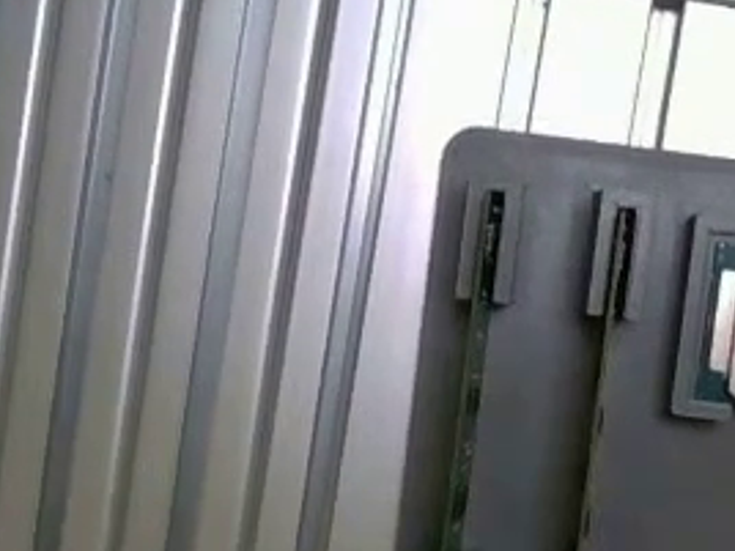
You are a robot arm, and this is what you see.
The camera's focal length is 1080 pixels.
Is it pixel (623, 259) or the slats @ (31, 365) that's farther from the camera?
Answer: slats @ (31, 365)
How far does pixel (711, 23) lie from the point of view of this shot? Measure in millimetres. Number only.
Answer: 315
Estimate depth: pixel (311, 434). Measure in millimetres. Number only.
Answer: 326
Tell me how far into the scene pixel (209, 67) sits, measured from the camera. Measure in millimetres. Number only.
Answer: 331
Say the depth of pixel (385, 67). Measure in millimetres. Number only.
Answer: 328
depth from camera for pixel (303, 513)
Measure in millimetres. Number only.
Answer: 326
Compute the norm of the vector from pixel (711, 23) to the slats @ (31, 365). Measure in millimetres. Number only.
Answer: 227
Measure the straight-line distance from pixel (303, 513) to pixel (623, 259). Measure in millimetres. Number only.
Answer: 123
